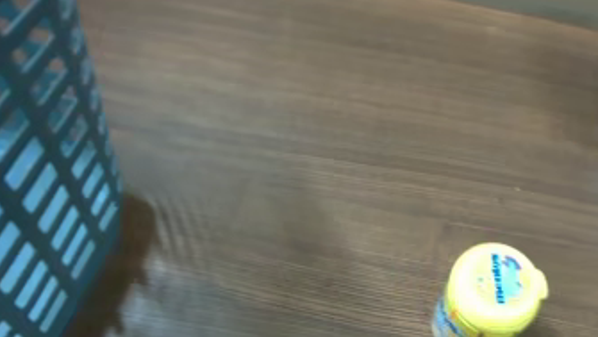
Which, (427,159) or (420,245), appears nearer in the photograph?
(420,245)

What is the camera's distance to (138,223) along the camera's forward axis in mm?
474

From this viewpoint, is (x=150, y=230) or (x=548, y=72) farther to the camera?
(x=548, y=72)

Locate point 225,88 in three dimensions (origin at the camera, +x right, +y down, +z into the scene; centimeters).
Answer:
(-6.5, -7.4, 55.4)

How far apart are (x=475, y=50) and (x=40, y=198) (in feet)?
1.398

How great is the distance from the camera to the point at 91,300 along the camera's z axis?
43.9 cm

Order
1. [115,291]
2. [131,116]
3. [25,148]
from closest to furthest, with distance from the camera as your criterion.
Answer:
[25,148]
[115,291]
[131,116]

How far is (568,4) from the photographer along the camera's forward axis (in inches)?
23.51

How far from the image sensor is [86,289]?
0.436 metres

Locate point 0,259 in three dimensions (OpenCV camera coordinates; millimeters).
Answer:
(-142, 44, 305)

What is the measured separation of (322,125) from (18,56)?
28.3 centimetres

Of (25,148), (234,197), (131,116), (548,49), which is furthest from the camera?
(548,49)

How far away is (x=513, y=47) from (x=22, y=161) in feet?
1.535

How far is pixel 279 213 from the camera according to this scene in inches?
18.73

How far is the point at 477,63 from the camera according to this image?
1.861 feet

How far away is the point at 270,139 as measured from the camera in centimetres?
51.8

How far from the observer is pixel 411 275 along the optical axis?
1.441 feet

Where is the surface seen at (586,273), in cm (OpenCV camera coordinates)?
(23.0, 8.5, 43.3)

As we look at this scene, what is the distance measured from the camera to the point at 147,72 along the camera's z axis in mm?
567

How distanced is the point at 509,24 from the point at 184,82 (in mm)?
341

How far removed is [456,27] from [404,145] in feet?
0.559

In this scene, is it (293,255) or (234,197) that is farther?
(234,197)

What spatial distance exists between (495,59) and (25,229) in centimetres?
44.4
